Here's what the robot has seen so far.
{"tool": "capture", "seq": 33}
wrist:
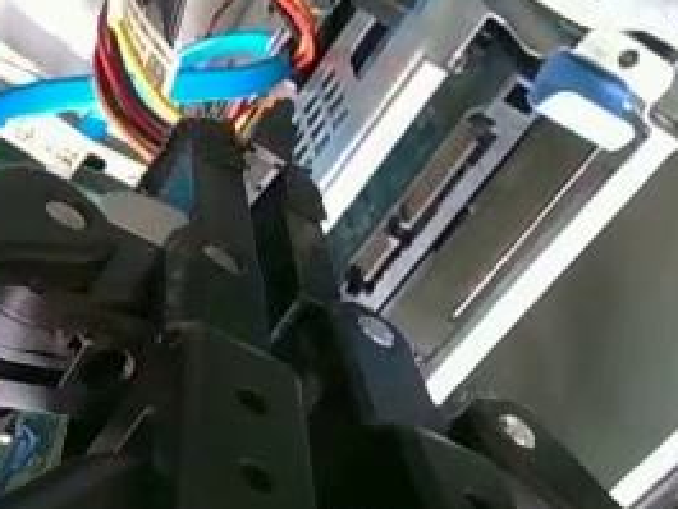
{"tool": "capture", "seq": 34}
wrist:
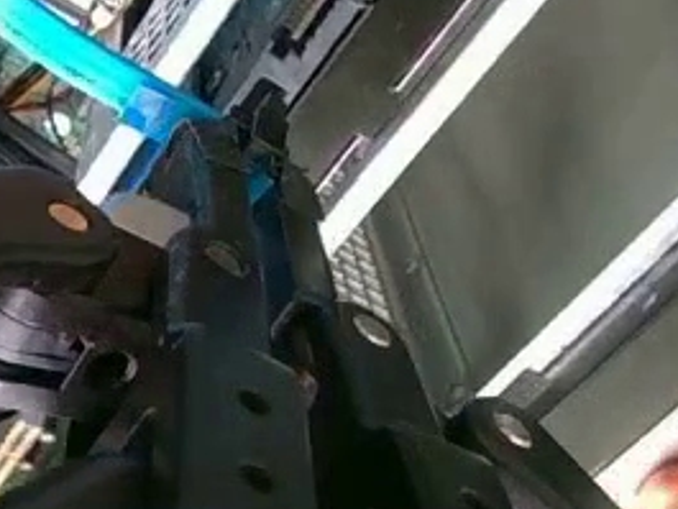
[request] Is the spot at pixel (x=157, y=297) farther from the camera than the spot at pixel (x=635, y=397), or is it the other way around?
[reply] The spot at pixel (x=635, y=397).
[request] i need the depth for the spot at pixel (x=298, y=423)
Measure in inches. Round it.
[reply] 4 inches.
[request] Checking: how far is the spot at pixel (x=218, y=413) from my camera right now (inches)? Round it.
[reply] 3 inches.
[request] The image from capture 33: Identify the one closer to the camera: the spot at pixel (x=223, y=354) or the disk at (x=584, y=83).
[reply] The spot at pixel (x=223, y=354).
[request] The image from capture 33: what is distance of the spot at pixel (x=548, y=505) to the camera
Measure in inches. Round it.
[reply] 5 inches.
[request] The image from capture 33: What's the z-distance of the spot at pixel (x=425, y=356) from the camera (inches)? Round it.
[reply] 8 inches.
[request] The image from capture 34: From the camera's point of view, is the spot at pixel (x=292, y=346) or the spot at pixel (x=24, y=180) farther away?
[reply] The spot at pixel (x=292, y=346).
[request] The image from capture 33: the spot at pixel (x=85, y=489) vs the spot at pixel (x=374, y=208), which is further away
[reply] The spot at pixel (x=374, y=208).
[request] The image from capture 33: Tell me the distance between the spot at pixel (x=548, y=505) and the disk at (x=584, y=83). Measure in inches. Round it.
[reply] 3 inches.
